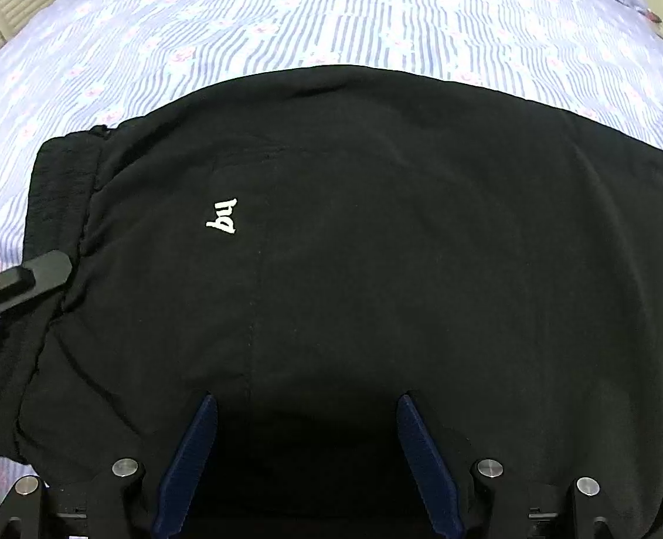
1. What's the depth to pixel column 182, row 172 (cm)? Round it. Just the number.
15
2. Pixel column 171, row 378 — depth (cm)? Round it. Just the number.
12
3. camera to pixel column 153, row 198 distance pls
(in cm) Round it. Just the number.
14
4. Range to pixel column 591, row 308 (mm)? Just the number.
129
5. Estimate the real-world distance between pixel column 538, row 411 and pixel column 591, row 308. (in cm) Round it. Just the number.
5
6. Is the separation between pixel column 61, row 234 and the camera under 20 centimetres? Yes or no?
Yes.
